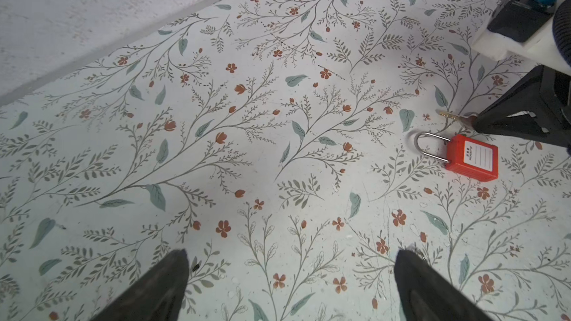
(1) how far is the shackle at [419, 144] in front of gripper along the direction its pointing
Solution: 7.3 in
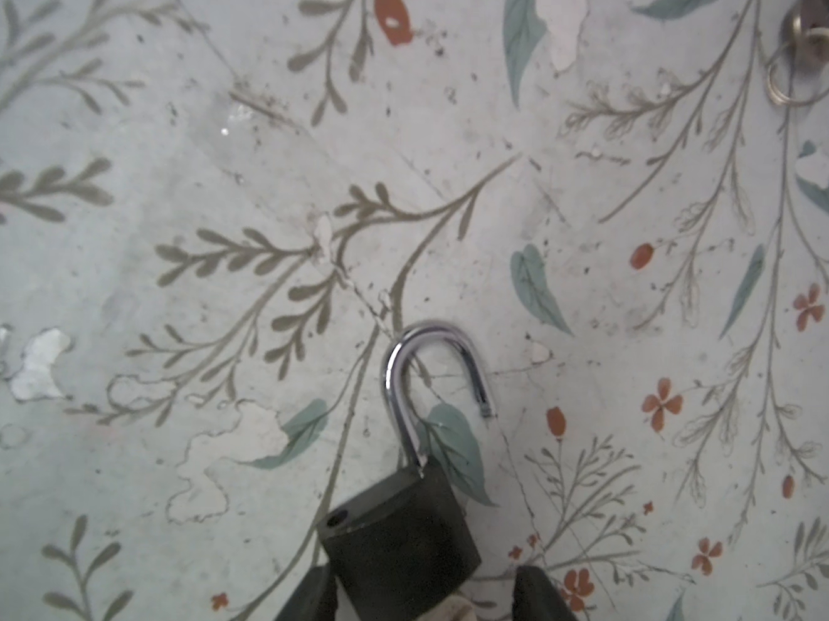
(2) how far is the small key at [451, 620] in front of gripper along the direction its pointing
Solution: 0.4 in
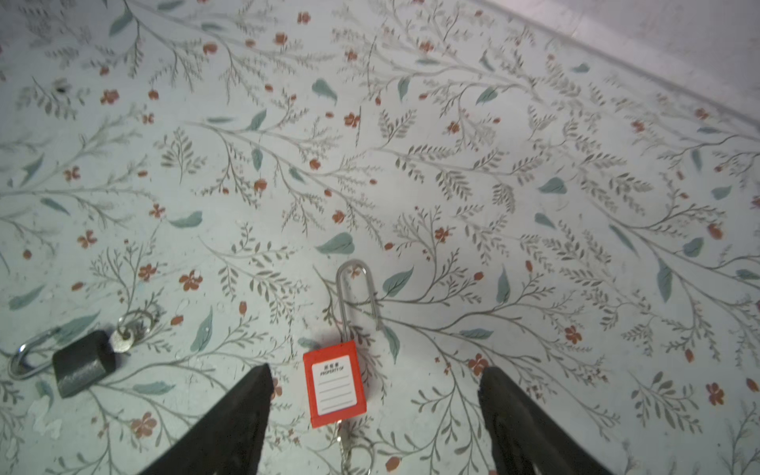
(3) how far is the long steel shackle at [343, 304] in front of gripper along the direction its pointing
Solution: 4.2 in
